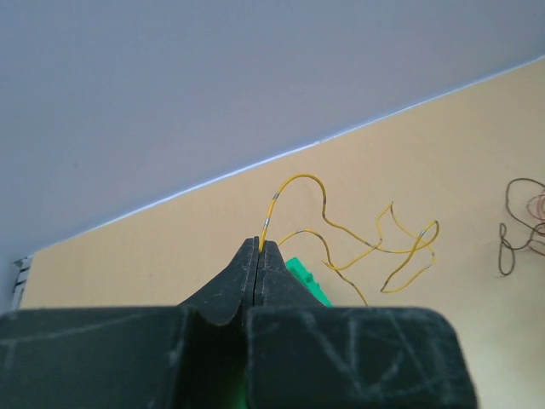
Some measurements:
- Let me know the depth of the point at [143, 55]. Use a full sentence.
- Looking through the camera, the point at [143, 55] is about 46.3 cm away.
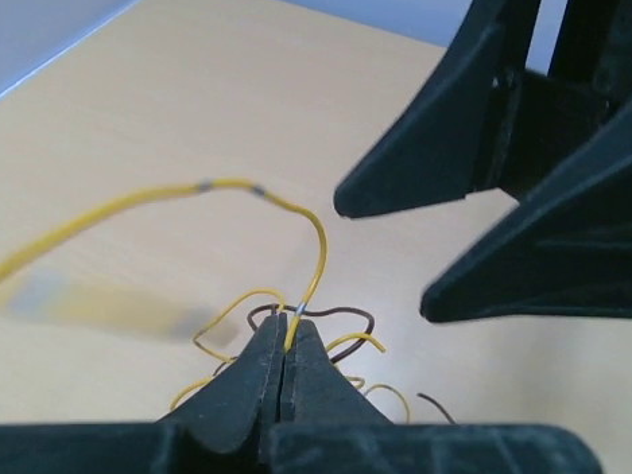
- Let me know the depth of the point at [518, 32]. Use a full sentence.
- Looking through the camera, the point at [518, 32] is about 19.3 cm away.
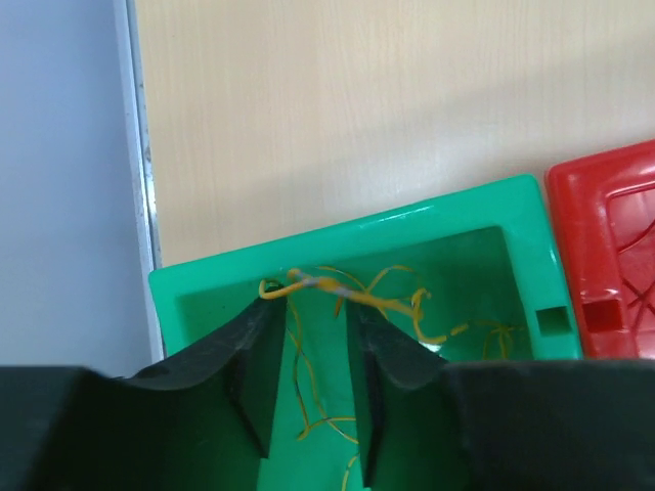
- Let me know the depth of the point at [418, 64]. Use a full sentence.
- Looking through the camera, the point at [418, 64] is about 16.8 cm away.
